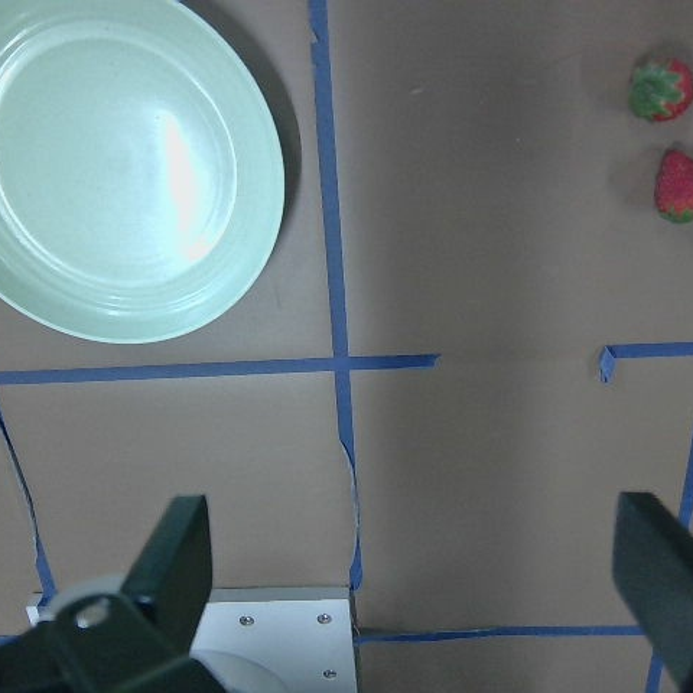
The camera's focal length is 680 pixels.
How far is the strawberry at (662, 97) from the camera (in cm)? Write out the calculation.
True size: about 2.9 cm
Edge pixels: (662, 61), (662, 120)
Apparent size = 120 - 61 = 59 px
Distance from the camera = focal length * true size / apparent size = 680 * 2.9 / 59 = 33.4 cm
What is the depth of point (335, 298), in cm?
41.6
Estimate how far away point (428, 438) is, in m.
0.459
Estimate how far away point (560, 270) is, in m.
0.406
